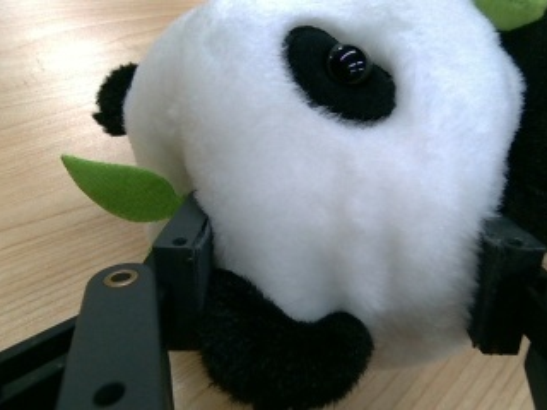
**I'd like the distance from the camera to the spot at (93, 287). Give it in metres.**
0.069

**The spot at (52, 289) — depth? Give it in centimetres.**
13.2

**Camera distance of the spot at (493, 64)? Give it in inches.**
3.4

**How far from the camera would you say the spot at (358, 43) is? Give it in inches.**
3.6

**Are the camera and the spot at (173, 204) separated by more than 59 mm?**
Yes

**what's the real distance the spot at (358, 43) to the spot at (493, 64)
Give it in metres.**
0.033

